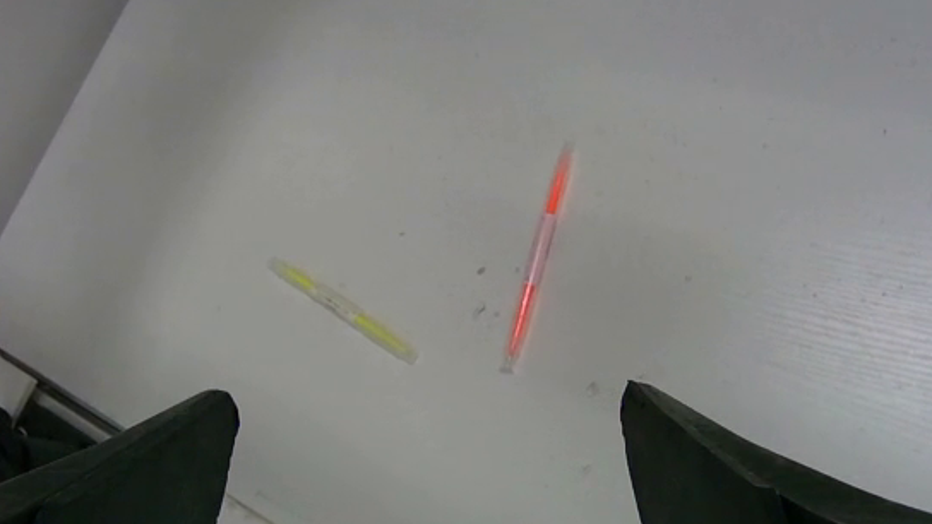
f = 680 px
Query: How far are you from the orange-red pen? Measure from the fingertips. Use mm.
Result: It's 289 mm.
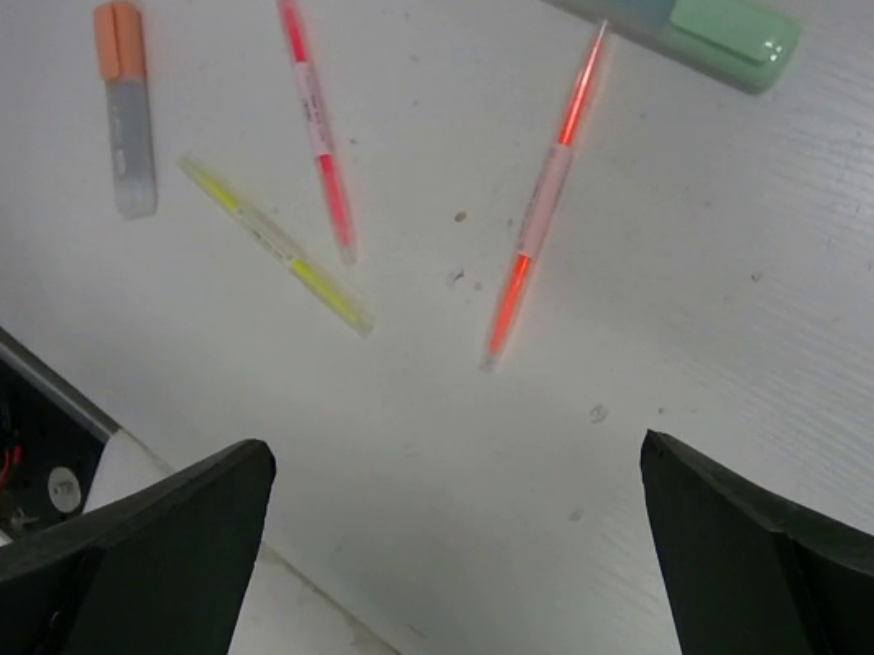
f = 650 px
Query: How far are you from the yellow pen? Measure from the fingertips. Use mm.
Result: It's 249 mm.
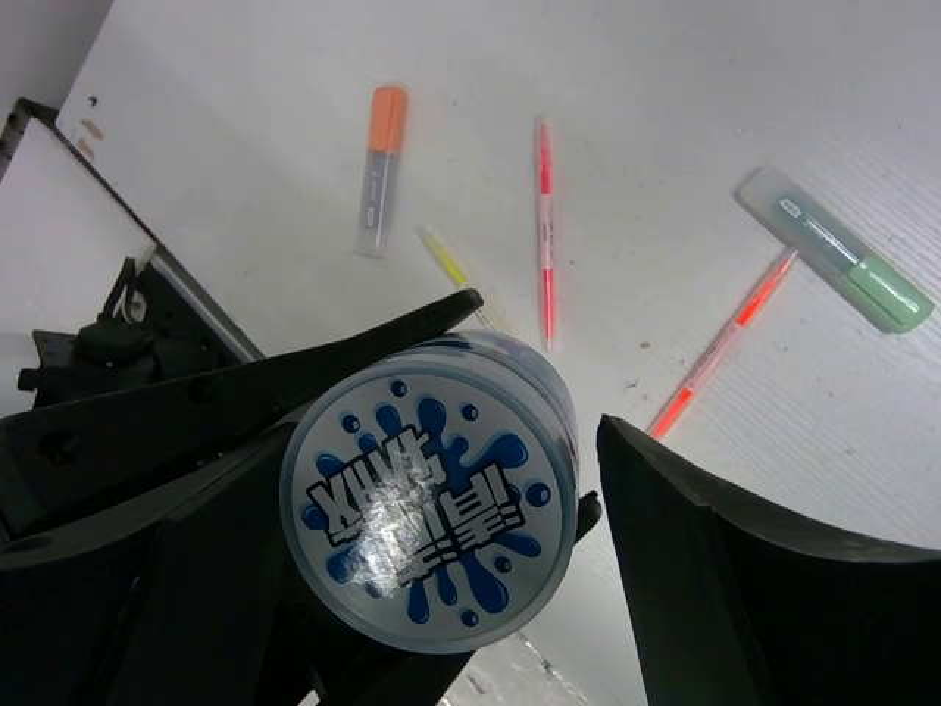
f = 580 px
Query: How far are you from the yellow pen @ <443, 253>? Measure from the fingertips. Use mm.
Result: It's 276 mm.
